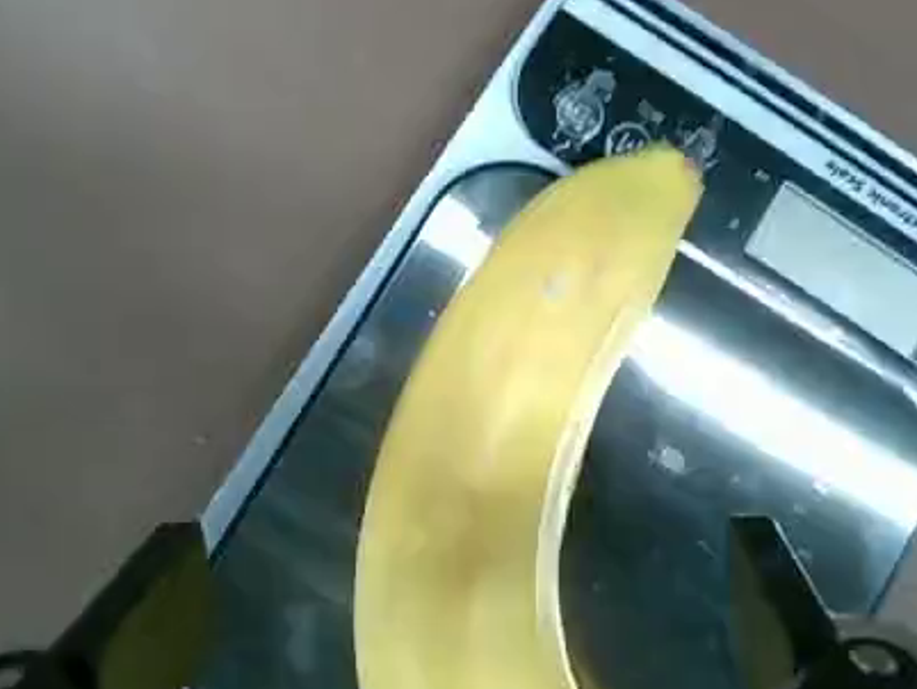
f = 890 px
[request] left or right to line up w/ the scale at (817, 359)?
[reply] right
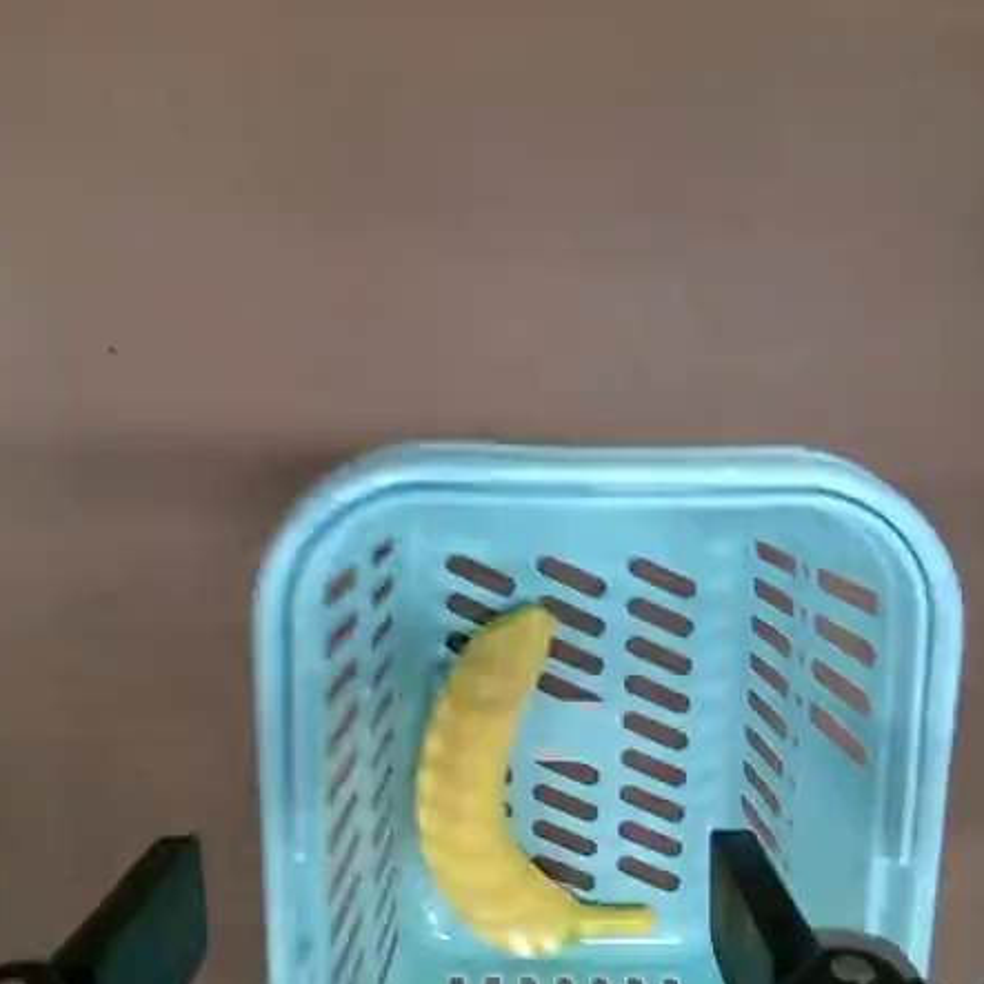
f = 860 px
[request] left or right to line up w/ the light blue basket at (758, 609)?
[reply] right
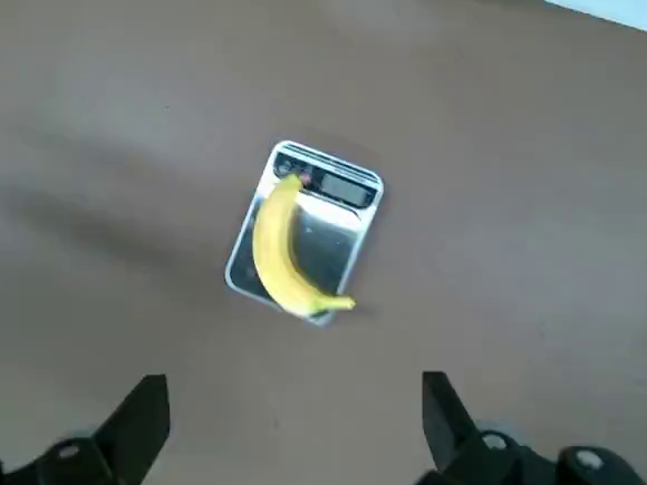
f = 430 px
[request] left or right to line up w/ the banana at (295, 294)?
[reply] left
